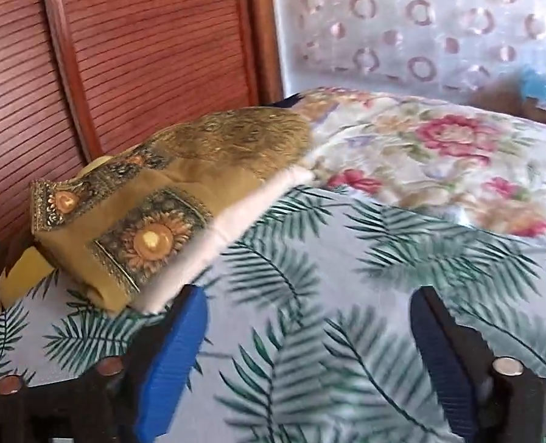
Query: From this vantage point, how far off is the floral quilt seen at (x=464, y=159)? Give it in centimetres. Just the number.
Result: 90.2
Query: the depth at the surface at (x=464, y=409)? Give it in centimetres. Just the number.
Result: 6.7
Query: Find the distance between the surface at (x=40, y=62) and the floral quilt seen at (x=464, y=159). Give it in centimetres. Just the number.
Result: 109.6
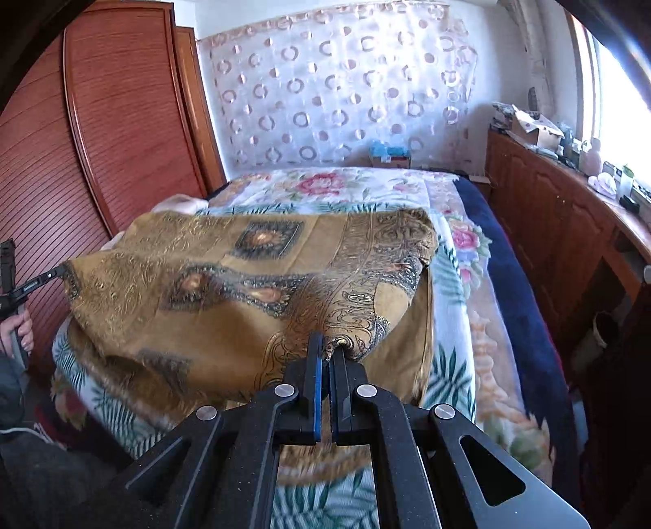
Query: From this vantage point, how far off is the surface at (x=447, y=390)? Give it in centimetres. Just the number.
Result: 17.3
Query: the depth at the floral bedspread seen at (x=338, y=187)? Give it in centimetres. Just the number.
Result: 116.7
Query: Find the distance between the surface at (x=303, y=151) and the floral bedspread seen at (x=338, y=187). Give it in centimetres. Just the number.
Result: 102.8
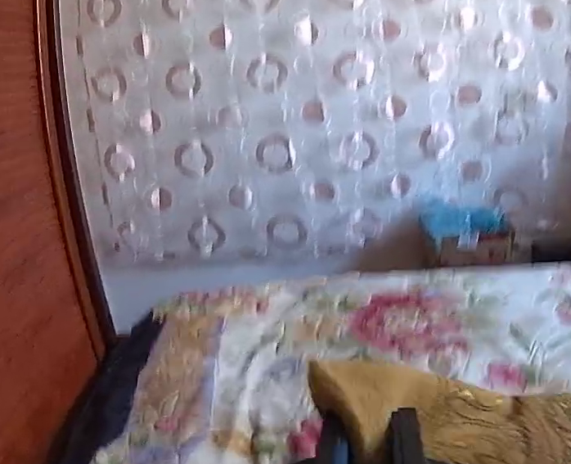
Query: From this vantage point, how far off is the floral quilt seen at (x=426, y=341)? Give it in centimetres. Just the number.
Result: 100.5
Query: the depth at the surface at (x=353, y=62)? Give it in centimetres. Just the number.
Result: 178.2
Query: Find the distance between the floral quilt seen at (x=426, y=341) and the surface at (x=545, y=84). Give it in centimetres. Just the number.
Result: 129.6
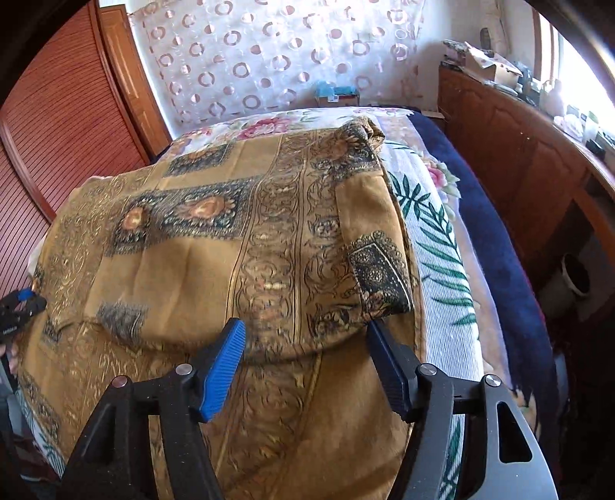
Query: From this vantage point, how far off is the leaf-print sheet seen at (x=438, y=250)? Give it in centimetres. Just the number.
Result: 15.0
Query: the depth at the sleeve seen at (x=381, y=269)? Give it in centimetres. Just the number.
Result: 12.1
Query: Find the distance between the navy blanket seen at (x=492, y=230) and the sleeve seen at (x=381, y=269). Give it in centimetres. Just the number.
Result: 54.8
